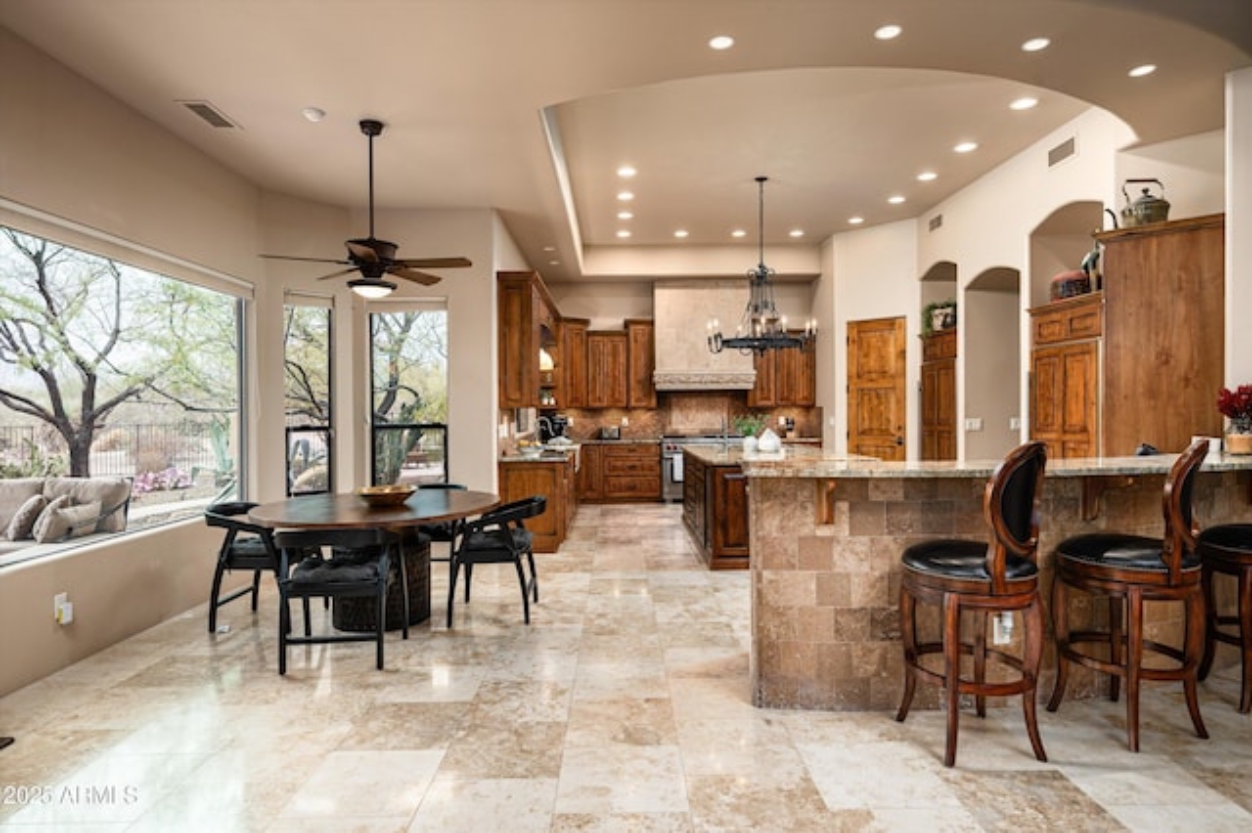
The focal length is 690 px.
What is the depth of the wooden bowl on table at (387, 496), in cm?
406.1
